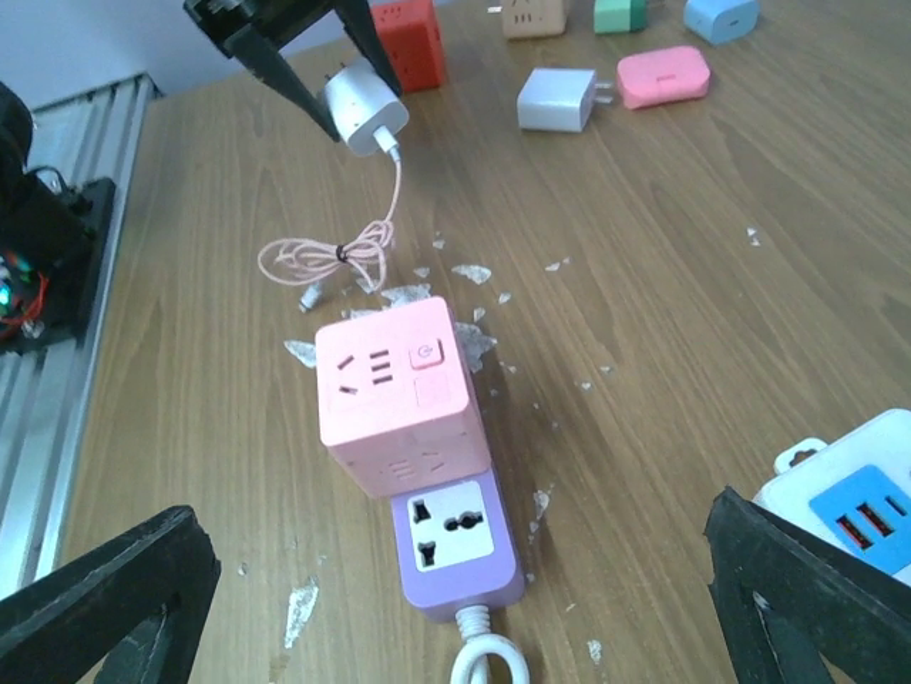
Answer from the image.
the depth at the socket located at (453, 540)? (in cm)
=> 23.7 centimetres.
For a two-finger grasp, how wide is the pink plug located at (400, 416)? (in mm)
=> 60 millimetres.
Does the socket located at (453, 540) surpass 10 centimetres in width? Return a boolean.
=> False
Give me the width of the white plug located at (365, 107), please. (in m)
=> 0.041 metres.
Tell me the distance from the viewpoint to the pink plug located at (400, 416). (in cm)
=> 21.0 centimetres.
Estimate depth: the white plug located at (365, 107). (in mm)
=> 340 millimetres.
